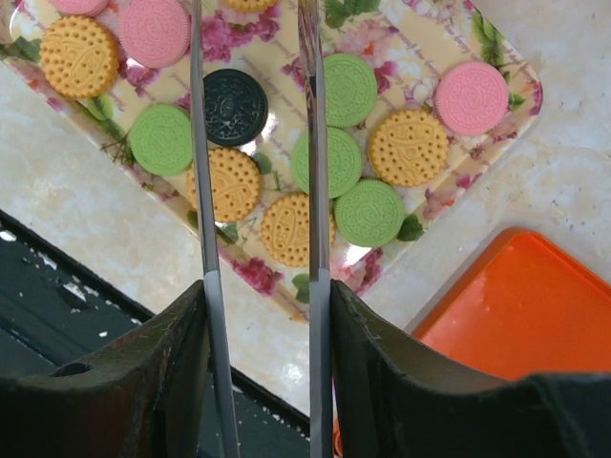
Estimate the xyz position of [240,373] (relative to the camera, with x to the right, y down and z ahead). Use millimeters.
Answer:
(-48, 106, 299)

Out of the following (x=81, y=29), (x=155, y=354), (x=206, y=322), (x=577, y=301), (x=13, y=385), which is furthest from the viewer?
(x=577, y=301)

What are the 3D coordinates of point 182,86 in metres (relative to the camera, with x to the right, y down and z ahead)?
(-0.078, -0.091, 0.258)

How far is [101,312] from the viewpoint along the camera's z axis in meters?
0.28

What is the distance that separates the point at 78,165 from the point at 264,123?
13.0 centimetres

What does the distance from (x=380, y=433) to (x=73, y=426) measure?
49mm

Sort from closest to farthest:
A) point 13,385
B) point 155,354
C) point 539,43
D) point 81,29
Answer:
point 13,385, point 155,354, point 81,29, point 539,43

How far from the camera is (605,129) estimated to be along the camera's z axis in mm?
274

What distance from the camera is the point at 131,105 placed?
0.26m

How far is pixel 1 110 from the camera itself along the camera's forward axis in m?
0.26

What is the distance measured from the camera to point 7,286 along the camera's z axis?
0.912 ft

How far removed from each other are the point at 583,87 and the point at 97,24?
30.6 cm

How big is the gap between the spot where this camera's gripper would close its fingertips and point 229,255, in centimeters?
12.5

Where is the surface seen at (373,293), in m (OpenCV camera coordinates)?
(0.047, 0.044, 0.288)

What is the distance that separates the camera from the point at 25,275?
278mm

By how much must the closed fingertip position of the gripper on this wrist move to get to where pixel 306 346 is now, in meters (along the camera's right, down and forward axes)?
(0.013, 0.062, 0.144)

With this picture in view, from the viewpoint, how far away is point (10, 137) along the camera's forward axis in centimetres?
26.5

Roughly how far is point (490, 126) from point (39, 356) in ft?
1.13

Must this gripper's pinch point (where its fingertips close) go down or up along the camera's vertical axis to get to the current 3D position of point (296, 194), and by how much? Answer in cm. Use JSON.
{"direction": "up", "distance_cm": 4.4}

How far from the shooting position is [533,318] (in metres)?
0.29

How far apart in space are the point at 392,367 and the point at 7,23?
0.31 metres

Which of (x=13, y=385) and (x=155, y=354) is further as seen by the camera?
(x=155, y=354)

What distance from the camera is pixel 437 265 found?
0.937ft

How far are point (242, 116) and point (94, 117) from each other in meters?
0.10

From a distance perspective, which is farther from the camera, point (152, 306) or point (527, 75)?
point (152, 306)

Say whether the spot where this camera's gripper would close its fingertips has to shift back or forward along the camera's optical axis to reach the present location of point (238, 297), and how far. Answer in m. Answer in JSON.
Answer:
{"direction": "forward", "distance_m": 0.137}

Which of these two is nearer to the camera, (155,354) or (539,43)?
(155,354)
